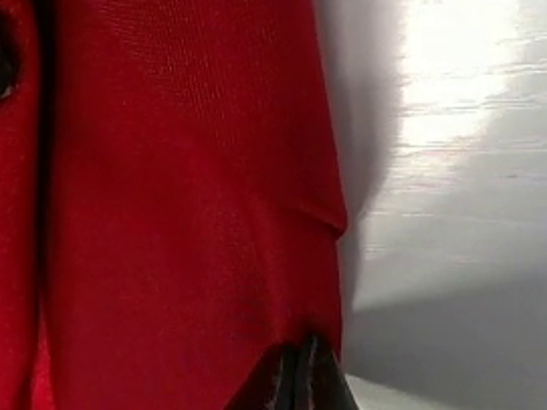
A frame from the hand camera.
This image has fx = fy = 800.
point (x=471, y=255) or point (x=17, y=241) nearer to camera point (x=471, y=255)
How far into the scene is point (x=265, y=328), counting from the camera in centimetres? 13.9 cm
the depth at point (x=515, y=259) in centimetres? 11.7 cm
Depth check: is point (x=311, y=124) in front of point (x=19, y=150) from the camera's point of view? yes
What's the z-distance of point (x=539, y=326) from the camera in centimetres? 12.0 cm
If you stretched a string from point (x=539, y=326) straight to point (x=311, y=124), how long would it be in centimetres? 4.7 cm
